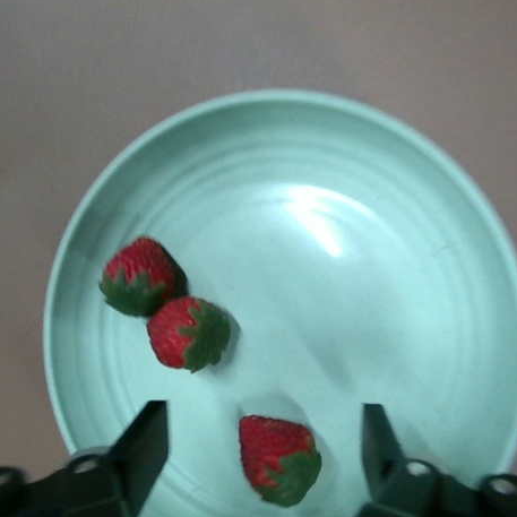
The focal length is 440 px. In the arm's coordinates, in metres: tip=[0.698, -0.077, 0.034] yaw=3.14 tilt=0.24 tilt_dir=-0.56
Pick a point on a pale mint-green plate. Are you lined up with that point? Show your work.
Pale mint-green plate: at (378, 277)
Spot straight below the gripper: (275, 422)
Offset right in the picture ≈ 0.043 m
Offset up in the picture ≈ 0.060 m
Picture right, in the arm's axes = (cos(yaw), sin(yaw)) = (cos(3.14), sin(3.14)) = (-1.000, 0.002)
Picture up, in the arm's axes = (-sin(yaw), cos(yaw)) = (-0.002, -1.000)
Move = offset right * picture right + offset up * picture up = 0.043 * (-1.000, 0.002) + 0.060 * (-0.002, -1.000) = (-0.043, -0.060) m
Target = tip + move = (0.698, -0.077) + (-0.043, -0.060) = (0.655, -0.137) m
Distance to move = sqrt((-0.043)^2 + (-0.060)^2) = 0.074 m
Lined up (within 0.02 m)? 0.074 >= 0.02, so no
